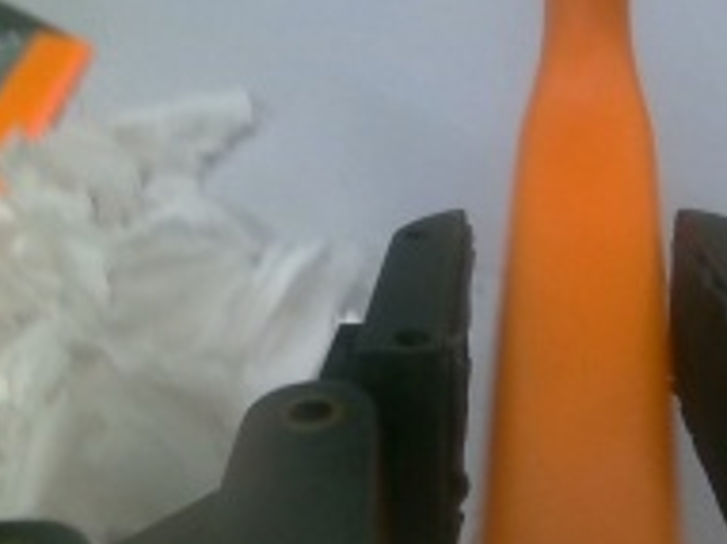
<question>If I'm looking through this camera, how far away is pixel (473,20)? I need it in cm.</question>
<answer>Roughly 27 cm.</answer>
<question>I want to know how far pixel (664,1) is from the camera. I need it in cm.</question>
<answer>Looks like 26 cm.</answer>
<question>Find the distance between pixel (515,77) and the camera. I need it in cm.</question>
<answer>It's roughly 24 cm from the lens.</answer>
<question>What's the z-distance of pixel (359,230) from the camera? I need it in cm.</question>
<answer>Close to 21 cm.</answer>
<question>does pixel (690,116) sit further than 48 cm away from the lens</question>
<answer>no</answer>
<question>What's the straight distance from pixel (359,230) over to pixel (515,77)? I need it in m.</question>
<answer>About 0.07 m apart.</answer>
